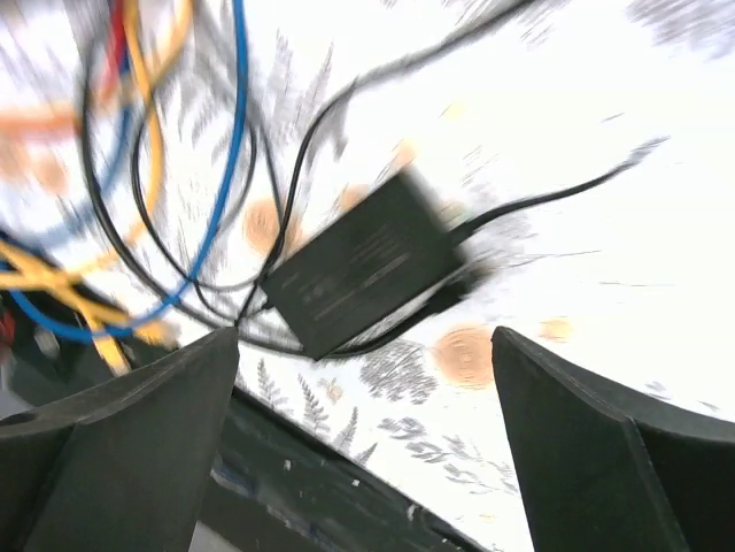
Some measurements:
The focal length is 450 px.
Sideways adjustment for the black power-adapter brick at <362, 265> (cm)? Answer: 0.2 left
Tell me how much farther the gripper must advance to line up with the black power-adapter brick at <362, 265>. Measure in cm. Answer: 8.3
